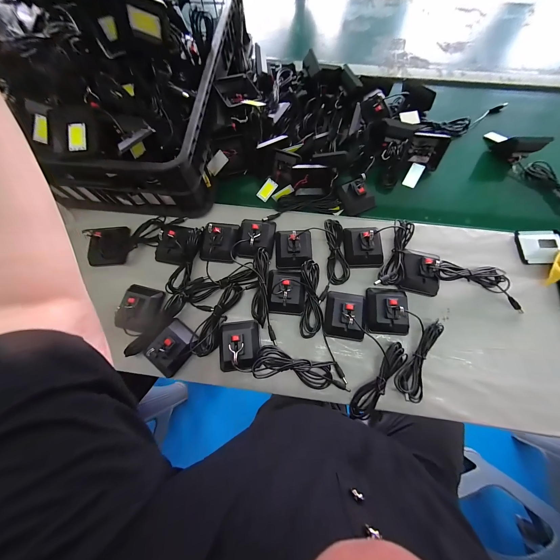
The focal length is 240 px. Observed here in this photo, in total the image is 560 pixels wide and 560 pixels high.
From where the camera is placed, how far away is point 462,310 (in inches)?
16.39

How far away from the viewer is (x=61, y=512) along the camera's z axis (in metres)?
0.127

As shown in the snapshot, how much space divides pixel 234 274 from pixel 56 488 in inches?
12.84

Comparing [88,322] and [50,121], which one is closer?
[88,322]

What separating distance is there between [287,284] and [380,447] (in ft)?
0.809

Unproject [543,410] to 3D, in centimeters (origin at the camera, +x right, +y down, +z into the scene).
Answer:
(40.7, 20.1, 36.5)

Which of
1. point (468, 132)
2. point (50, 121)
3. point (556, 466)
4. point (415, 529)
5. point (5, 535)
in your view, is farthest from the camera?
point (556, 466)

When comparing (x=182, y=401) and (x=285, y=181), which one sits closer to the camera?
(x=285, y=181)

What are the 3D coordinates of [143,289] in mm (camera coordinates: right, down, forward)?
(-245, 18, 425)

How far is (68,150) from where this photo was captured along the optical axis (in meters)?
0.366

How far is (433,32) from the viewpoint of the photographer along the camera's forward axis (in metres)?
0.647

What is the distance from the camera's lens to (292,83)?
0.539m

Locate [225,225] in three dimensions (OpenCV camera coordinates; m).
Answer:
(-0.103, -0.103, 0.446)

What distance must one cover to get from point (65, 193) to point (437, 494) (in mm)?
764

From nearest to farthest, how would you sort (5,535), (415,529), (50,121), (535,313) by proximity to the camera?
1. (5,535)
2. (415,529)
3. (50,121)
4. (535,313)

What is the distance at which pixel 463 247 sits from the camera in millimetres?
452

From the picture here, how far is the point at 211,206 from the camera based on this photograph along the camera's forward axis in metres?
0.487

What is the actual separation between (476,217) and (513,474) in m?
1.136

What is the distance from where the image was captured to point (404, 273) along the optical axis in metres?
0.421

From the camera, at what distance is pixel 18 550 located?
0.370 feet

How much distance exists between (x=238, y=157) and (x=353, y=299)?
1.222 feet

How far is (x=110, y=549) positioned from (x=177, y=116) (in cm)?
55.5

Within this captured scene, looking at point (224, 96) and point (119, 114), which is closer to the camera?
point (119, 114)
